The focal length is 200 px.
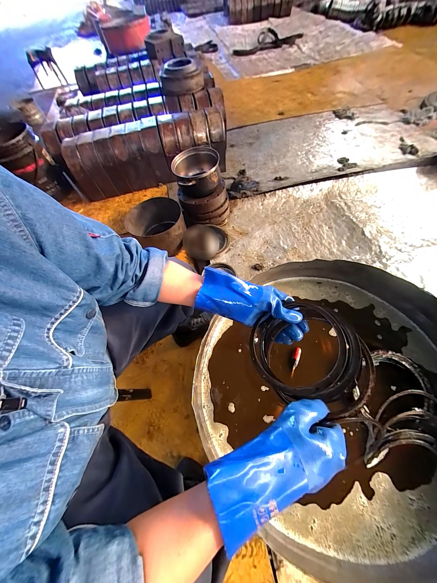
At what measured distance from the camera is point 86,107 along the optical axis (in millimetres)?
1498

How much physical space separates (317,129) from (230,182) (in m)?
0.91

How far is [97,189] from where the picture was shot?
126.7 cm

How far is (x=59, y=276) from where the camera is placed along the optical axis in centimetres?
22.8

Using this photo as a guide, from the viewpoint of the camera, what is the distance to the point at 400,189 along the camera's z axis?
1135mm

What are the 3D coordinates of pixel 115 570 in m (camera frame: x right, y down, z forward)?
(-0.104, 0.281, 0.201)

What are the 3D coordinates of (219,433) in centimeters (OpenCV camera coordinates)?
(0.2, 30.1, 42.2)

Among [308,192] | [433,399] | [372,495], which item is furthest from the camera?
[308,192]

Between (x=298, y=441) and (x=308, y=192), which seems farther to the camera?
(x=308, y=192)

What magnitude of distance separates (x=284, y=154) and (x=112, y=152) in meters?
1.10

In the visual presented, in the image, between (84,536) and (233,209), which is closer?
(84,536)

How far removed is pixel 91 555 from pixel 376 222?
1387mm

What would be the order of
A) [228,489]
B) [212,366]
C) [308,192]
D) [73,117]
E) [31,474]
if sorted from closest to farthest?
[31,474], [228,489], [212,366], [308,192], [73,117]

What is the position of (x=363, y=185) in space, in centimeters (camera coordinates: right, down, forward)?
(82.9, -60.4, 113.6)

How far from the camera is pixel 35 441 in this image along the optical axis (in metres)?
0.19

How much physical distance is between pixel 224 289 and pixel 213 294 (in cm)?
2.3

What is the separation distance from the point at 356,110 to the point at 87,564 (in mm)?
2589

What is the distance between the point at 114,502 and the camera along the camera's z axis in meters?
0.30

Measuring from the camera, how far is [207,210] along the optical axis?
3.157 feet

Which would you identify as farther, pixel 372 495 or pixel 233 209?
pixel 233 209

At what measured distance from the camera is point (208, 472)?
226 mm

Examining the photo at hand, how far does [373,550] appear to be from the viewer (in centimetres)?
32.9

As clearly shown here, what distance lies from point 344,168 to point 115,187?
4.743 ft
